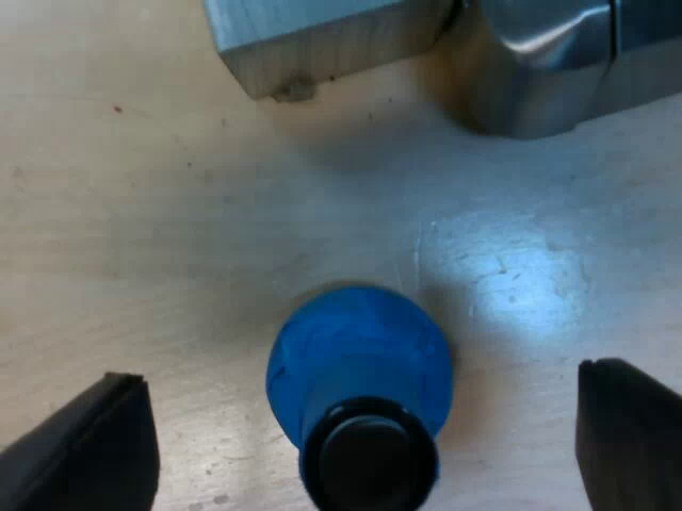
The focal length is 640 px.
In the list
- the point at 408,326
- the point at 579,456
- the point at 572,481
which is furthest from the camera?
the point at 572,481

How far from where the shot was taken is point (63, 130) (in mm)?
182

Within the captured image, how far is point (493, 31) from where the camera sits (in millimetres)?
132

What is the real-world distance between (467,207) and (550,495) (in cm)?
8.8

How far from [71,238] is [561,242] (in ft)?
0.455

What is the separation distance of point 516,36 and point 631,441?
0.080m

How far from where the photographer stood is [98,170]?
18.2 cm

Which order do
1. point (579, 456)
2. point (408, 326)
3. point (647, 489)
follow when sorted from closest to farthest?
point (647, 489)
point (579, 456)
point (408, 326)

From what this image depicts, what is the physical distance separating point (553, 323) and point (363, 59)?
0.299ft

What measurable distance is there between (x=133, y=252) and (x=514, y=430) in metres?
0.121

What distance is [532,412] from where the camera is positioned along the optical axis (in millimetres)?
189

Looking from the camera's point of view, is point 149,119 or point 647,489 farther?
point 149,119

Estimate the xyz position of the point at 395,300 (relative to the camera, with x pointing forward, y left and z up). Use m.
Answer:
(0.175, -0.013, -0.008)

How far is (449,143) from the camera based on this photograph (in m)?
0.183

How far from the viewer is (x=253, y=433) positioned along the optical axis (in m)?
0.188

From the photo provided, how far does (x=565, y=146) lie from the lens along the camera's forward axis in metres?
0.183

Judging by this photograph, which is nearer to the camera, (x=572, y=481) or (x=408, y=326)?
(x=408, y=326)

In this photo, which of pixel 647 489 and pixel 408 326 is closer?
pixel 647 489

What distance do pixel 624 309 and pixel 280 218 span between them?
10.2 centimetres

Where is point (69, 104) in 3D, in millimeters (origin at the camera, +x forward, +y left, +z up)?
(181, 78, 46)

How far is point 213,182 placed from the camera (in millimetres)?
183

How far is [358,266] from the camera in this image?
185 millimetres

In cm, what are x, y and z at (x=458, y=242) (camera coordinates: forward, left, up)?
(18.5, -3.1, 0.8)
